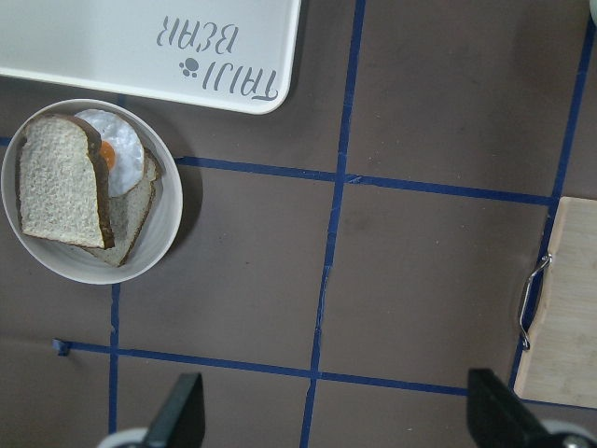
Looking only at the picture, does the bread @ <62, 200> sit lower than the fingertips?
No.
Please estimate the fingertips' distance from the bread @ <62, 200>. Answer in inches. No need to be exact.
I estimate 16in.
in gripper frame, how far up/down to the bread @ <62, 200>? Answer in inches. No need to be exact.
The gripper should go 2in up.
